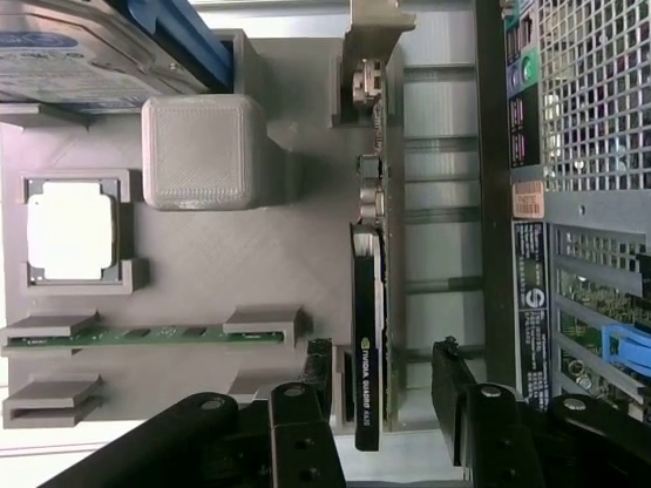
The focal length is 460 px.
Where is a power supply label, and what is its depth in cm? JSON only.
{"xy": [530, 244], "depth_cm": 24.5}
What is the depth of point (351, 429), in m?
0.22
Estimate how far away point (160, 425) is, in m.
0.09
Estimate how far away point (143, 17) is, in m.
0.13
